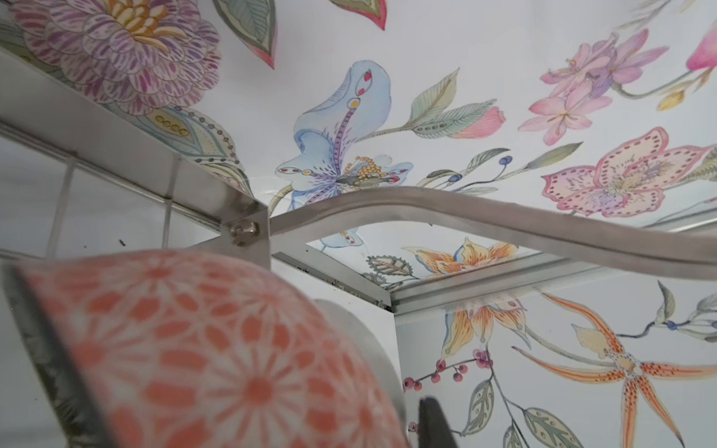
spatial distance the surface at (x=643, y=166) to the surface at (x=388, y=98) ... 27.4 centimeters
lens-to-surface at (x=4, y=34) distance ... 17.3 centimeters
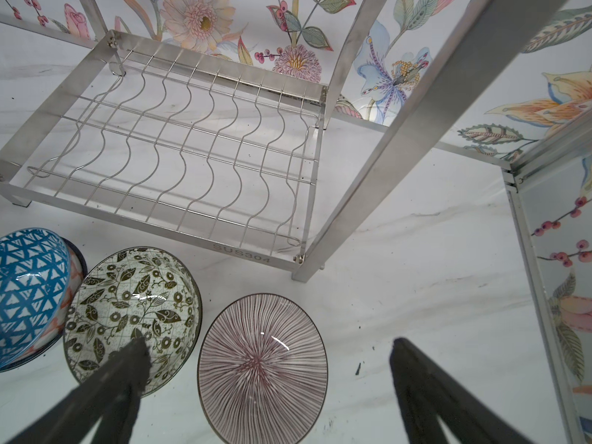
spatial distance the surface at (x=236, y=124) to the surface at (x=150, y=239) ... 22.4 centimeters
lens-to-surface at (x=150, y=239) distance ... 30.7 centimeters
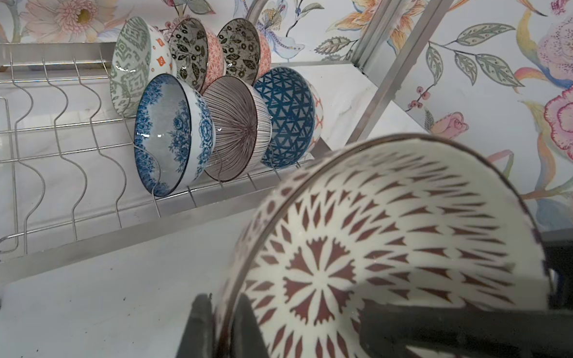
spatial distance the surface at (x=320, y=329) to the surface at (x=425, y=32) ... 28.1 centimeters
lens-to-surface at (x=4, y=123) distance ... 33.9 centimeters
